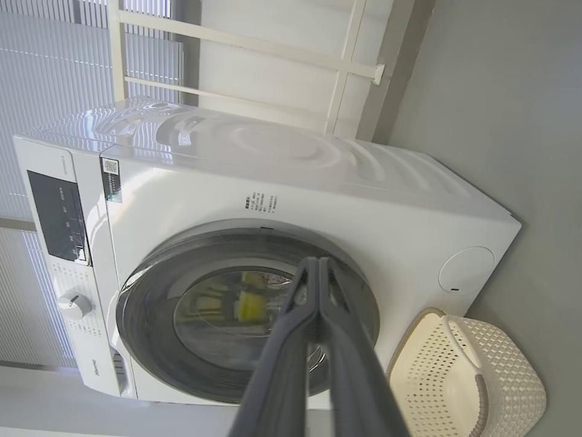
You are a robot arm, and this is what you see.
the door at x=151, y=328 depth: 52.8 centimeters.
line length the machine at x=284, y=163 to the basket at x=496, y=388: 44.3 centimeters.
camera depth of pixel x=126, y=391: 66.0 centimeters.
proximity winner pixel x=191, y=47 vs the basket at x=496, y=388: The basket at x=496, y=388.
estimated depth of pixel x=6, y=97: 116.4 centimeters.
